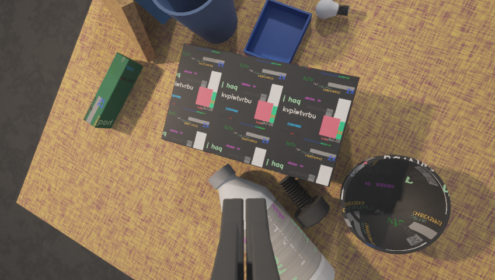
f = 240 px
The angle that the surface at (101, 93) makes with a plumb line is 90 deg.
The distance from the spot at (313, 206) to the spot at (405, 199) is 4.0 in.
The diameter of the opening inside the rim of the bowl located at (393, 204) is 3.4 in.
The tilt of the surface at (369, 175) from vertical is 55 deg.
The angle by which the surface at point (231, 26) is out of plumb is 7 deg.
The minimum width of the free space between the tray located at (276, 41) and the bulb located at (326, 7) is 0.2 in.
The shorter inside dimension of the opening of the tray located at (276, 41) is 2.0 in.
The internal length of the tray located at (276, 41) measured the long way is 2.4 in.
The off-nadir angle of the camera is 11 deg.
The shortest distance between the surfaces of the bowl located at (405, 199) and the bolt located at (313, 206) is 0.5 in.
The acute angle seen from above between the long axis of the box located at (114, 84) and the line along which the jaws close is 58 deg.
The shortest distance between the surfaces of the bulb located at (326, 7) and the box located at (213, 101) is 2.8 in.
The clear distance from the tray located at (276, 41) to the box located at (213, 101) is 0.3 in.
